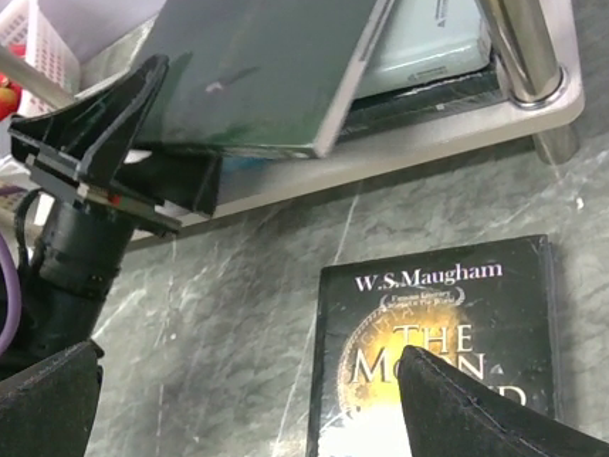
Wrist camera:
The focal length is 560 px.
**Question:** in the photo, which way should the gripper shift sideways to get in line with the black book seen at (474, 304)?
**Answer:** Right

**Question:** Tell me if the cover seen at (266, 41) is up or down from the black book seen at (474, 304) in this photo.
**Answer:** Up

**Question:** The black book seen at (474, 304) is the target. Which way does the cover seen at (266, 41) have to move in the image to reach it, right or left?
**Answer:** Right

